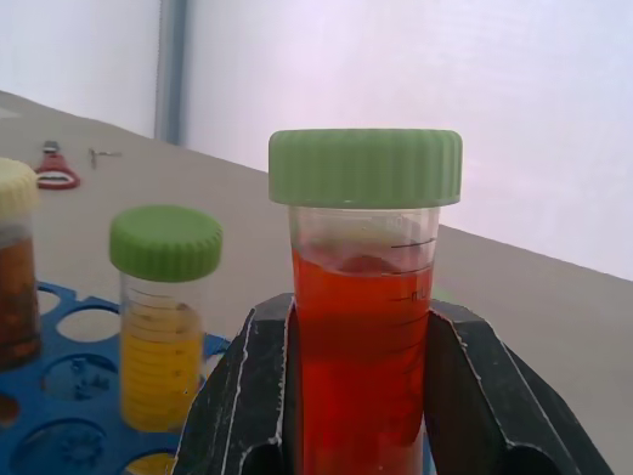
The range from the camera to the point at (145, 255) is 12.6 cm.
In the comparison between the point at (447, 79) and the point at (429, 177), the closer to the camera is the point at (429, 177).
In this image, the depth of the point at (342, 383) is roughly 8.1 cm.
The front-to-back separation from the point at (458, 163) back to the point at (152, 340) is 6.4 cm.
